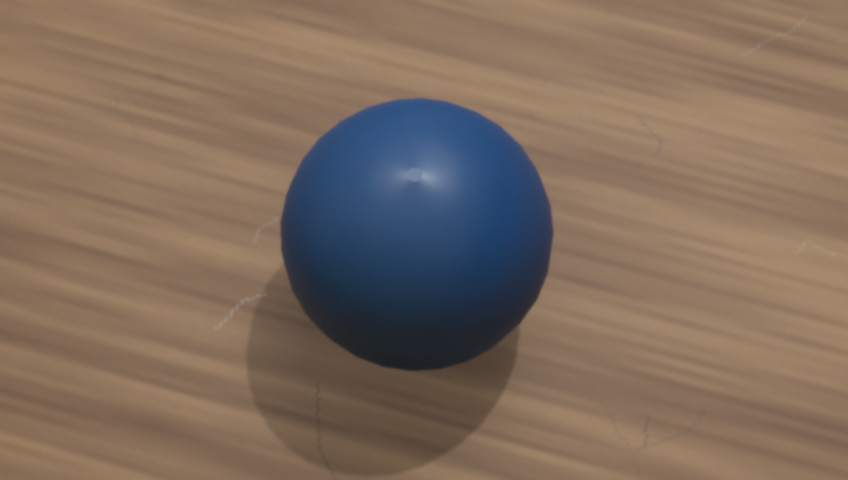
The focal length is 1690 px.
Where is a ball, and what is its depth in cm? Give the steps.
Pixel: (416, 234)
Edge pixels: (320, 137), (512, 329)
Size in pixels = sqrt((512 - 320)^2 + (329 - 137)^2) = 272 px
True size ≈ 5.5 cm
Distance = focal length * true size / size in pixels = 1690 * 5.5 / 272 = 34.2 cm
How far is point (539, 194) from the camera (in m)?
0.341
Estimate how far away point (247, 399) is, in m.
0.368
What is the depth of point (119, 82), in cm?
40.0
